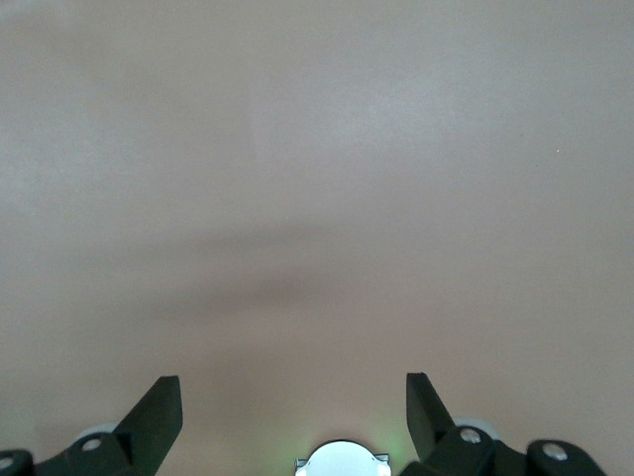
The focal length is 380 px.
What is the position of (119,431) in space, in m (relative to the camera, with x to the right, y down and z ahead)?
(-0.061, 0.058, 0.115)

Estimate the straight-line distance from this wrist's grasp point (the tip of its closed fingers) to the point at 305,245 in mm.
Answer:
515

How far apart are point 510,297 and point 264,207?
0.463 metres

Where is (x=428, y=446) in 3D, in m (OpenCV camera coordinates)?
(0.034, 0.065, 0.119)

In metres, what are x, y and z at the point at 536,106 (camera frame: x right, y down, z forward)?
(0.348, -0.213, 0.610)

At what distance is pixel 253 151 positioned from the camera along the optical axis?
0.645 metres

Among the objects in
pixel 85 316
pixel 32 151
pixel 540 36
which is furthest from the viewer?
pixel 85 316

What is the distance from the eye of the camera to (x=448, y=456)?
0.316 ft

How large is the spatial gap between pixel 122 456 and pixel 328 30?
0.635 m

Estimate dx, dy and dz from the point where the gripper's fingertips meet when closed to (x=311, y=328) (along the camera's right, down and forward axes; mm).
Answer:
(-4, 105, 545)

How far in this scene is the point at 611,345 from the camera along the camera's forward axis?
69.0 centimetres

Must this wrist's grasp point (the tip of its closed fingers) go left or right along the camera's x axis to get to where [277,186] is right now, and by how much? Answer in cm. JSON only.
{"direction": "left", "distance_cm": 6.0}

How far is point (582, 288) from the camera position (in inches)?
26.37

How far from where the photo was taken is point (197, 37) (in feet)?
2.001

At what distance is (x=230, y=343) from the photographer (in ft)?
2.367

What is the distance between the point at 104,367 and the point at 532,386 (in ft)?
2.699

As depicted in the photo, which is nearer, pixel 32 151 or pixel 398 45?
pixel 398 45

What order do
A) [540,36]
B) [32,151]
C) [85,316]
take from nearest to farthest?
[540,36]
[32,151]
[85,316]

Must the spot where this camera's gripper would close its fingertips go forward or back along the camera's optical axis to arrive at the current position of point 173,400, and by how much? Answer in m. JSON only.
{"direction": "back", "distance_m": 0.020}

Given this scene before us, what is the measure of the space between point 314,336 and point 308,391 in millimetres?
115

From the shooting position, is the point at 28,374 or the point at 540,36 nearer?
the point at 540,36

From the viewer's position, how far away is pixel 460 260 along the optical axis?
0.669 meters

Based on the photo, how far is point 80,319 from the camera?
0.726 m

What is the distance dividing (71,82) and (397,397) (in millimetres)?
802

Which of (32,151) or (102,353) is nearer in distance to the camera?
(32,151)

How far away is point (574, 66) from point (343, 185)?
405 mm

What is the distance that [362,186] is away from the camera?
0.650 m
